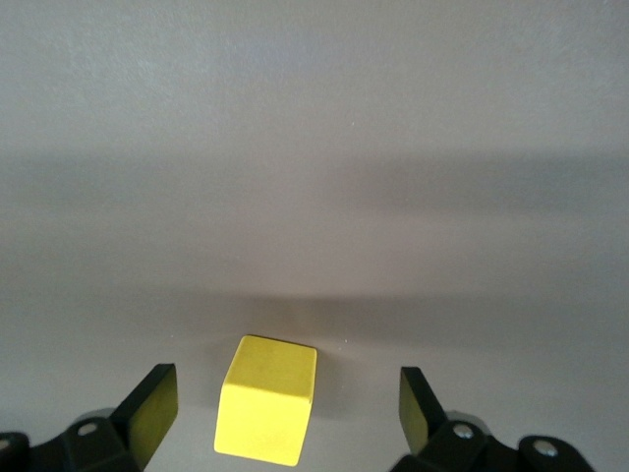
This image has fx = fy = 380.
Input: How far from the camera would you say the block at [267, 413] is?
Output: approx. 21 centimeters
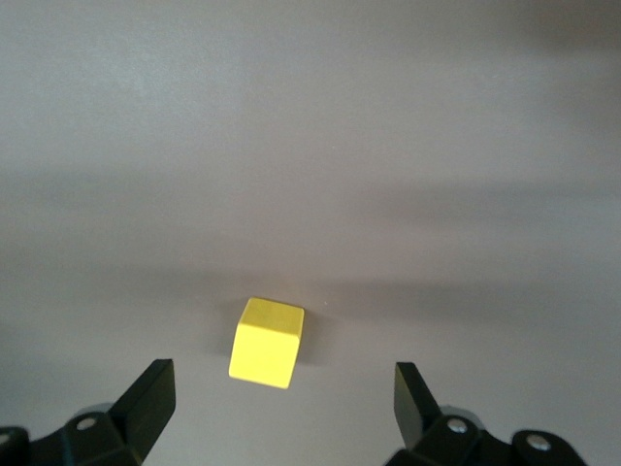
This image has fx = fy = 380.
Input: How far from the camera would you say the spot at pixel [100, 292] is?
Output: approx. 34 centimeters
